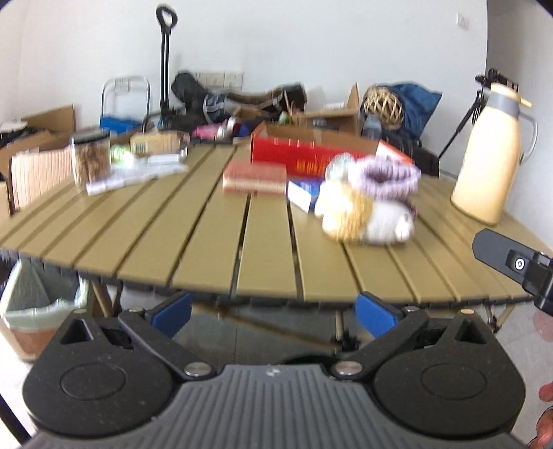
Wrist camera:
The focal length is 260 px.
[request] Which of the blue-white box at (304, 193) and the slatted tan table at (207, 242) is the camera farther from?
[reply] blue-white box
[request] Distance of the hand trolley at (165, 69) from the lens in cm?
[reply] 81.8
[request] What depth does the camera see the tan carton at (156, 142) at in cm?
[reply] 56.0
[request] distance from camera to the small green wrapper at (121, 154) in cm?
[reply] 49.8
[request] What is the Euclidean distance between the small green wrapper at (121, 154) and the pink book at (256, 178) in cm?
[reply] 35.3
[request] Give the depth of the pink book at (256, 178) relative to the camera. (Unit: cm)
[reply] 39.3
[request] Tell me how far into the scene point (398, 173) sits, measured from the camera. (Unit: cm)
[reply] 30.7
